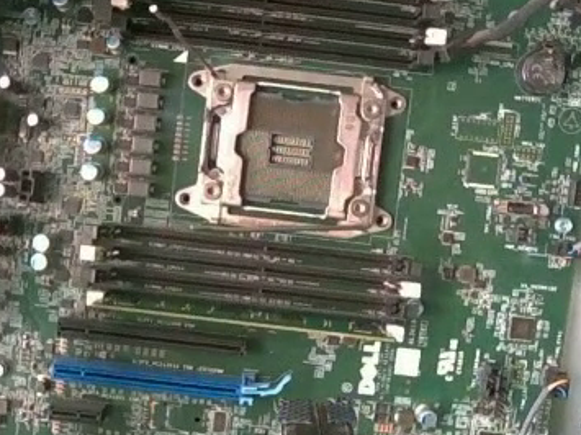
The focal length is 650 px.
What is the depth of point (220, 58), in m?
0.305
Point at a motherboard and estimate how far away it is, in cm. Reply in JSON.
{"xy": [264, 201], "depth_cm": 30.7}
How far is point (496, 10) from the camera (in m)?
0.305
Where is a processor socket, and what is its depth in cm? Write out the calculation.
Pixel: (293, 136)
Edge pixels: (201, 141), (379, 159)
Apparent span = √((379 - 201)² + (159 - 141)²) = 179 px
Actual span ≈ 8.4 cm
Depth = focal length · actual span / apparent span = 650 · 8.4 / 179 = 30.5 cm
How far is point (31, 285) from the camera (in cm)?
31.1
